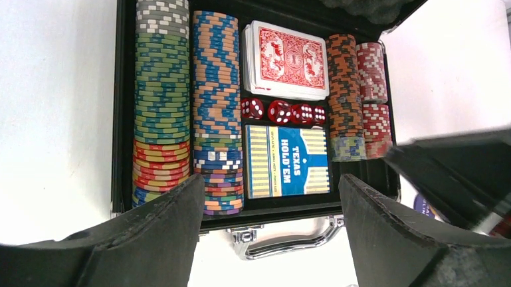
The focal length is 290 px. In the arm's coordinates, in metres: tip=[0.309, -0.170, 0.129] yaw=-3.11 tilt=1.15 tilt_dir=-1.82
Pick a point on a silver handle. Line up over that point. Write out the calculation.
Silver handle: at (243, 234)
Where the gripper would land: (220, 187)
Error right in the picture: about 0.027 m
Error up in the picture: about -0.037 m
Picture right, in the arm's axes = (cos(yaw), sin(yaw)) = (cos(-3.11), sin(-3.11)) = (-1.000, -0.032)
Picture up, in the arm's axes = (-sin(yaw), cos(yaw)) = (0.032, -1.000)
Move = error right * picture right + error up * picture up = 0.027 * (-1.000, -0.032) + (-0.037) * (0.032, -1.000) = (-0.028, 0.036) m
Target = tip + move = (0.309, -0.170) + (-0.028, 0.036) = (0.281, -0.134) m
Length of the move = sqrt((-0.028)^2 + 0.036^2) = 0.046 m
Lined up before the move (within 0.02 m)? 0.046 >= 0.02, so no
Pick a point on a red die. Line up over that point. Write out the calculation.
Red die: at (280, 109)
Where the gripper would land: (220, 187)
Error right in the picture: about 0.065 m
Error up in the picture: about 0.077 m
Picture right, in the arm's axes = (cos(yaw), sin(yaw)) = (cos(-3.11), sin(-3.11)) = (-1.000, -0.032)
Picture up, in the arm's axes = (-sin(yaw), cos(yaw)) = (0.032, -1.000)
Move = error right * picture right + error up * picture up = 0.065 * (-1.000, -0.032) + 0.077 * (0.032, -1.000) = (-0.063, -0.079) m
Target = tip + move = (0.309, -0.170) + (-0.063, -0.079) = (0.246, -0.249) m
Length of the move = sqrt((-0.063)^2 + (-0.079)^2) = 0.101 m
Lined up before the move (within 0.02 m)? 0.101 >= 0.02, so no
